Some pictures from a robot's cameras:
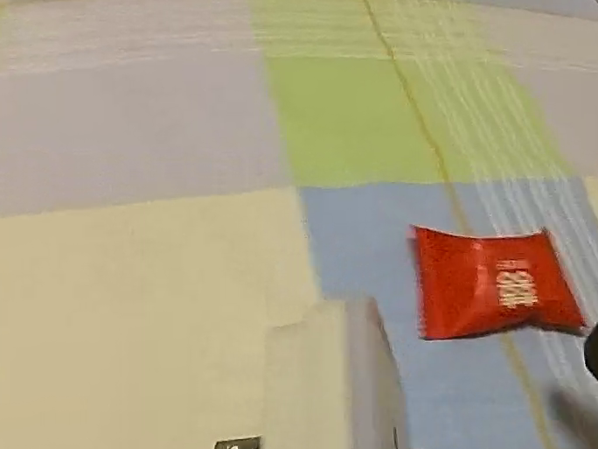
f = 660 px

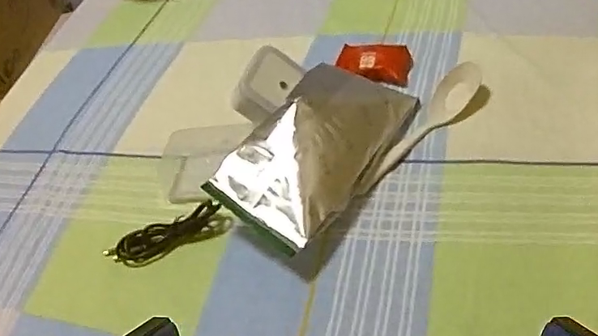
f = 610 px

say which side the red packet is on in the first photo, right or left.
right
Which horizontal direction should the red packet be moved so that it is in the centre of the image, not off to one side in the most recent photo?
left
